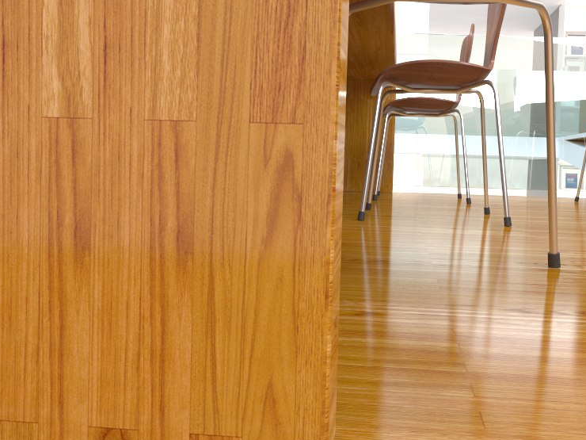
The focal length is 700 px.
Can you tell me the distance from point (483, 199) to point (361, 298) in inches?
95.4

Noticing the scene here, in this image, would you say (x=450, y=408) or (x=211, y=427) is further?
(x=450, y=408)

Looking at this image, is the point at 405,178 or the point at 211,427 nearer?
the point at 211,427

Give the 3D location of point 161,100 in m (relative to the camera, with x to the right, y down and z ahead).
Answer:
(-0.06, -0.05, 0.32)

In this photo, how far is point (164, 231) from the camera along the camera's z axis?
1.06 ft

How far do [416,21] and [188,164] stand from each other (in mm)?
9333

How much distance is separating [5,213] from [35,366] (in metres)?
0.07

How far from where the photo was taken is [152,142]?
320 mm

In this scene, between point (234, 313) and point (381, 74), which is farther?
point (381, 74)

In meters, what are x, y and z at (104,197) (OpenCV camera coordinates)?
(-0.09, -0.01, 0.33)

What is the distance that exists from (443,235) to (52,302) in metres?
1.17

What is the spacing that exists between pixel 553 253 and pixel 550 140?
0.17 meters

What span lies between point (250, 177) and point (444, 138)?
3302 mm

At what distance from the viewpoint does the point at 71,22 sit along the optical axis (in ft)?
1.05

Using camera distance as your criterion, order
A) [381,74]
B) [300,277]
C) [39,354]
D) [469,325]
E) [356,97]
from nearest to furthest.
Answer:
[300,277]
[39,354]
[469,325]
[381,74]
[356,97]

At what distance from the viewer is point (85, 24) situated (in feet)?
1.05

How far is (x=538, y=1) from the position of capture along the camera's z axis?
2.93 feet

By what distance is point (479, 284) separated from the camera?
86cm

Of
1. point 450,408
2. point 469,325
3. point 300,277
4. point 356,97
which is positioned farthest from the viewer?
point 356,97

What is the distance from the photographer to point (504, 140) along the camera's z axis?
348 centimetres

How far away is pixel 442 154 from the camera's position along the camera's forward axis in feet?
11.5

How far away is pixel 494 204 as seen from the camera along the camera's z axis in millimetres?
2628

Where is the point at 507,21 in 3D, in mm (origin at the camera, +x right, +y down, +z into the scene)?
(3246, -2990, 10366)
